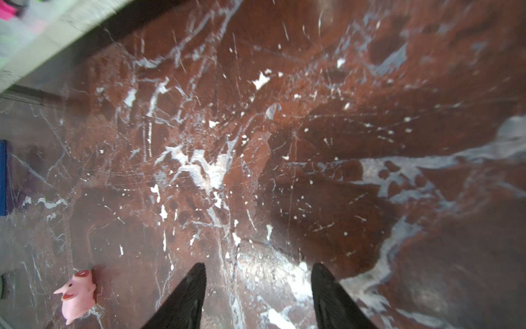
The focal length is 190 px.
- Find the gripper-frame vertical offset from the pointing axis to the pink pig @ (77, 298). Report lengths in mm.
- Down 136 millimetres
- How far does the hand need to go straight ahead to be even with the pink pig @ (77, 298) in mm?
- Approximately 66 millimetres
- how much to nudge the hand left or right for the pink pig @ (77, 298)
Report lengths in mm.
- Left 203 millimetres
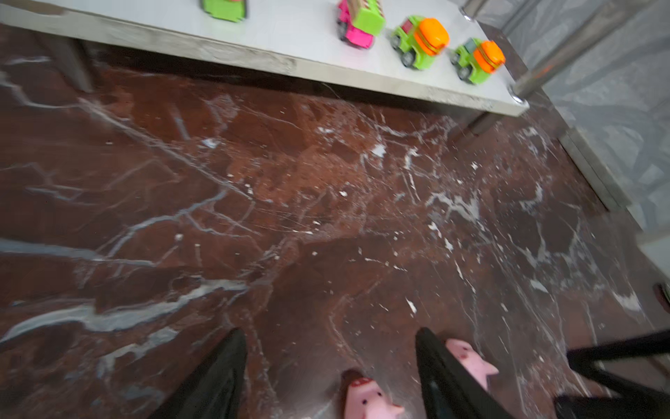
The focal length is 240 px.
- Find the gripper-frame vertical offset from the pointing axis to the pink pig @ (368, 403). Report lengths in mm.
- Down 78 millimetres
- How far does the hand need to go straight ahead to be even with the pink pig @ (368, 403) in mm?
- Approximately 17 millimetres
- how much to nudge the hand left or right for the pink pig @ (368, 403)
Report lengths in mm.
- Right 22 millimetres
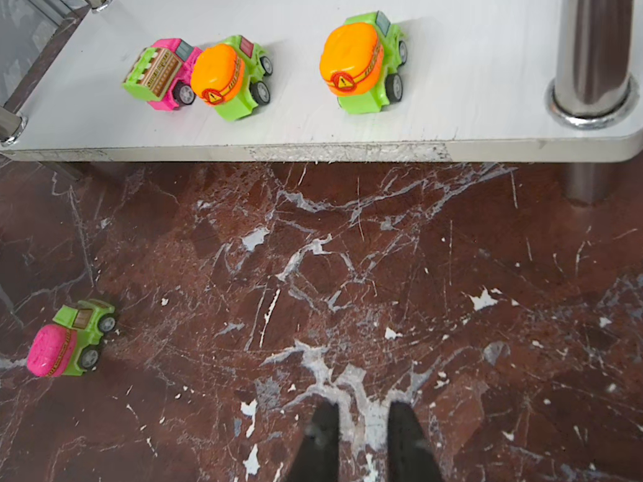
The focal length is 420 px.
- Find the gripper-frame vertical offset from the pointing axis to the pink car @ (159, 79). Report lengths in mm.
- Up 23 millimetres
- How far does the hand need to go straight ahead to be even with the pink car @ (159, 79) in mm?
- Approximately 201 millimetres
- how much to nudge the hand left or right for the pink car @ (159, 79)
Report lengths in mm.
- Left 120 millimetres
